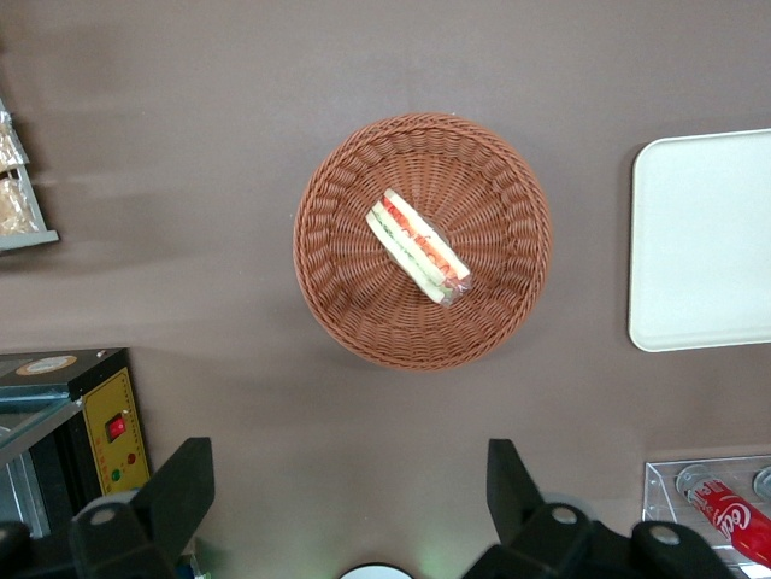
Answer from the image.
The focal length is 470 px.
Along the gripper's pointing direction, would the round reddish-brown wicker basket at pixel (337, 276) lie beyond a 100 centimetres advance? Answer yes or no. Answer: No.
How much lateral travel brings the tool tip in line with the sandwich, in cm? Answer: 4.4 centimetres to the right.
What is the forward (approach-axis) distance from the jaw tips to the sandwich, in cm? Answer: Roughly 34.3 centimetres.
